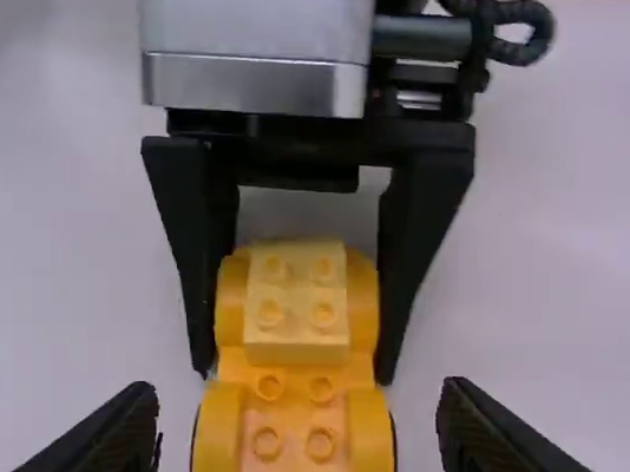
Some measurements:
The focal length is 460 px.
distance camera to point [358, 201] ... 0.22 metres.
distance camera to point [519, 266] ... 0.21 metres.
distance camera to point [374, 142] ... 0.14 metres.
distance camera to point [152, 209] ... 0.21 metres.
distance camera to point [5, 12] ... 0.31 metres.
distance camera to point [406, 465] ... 0.16 metres.
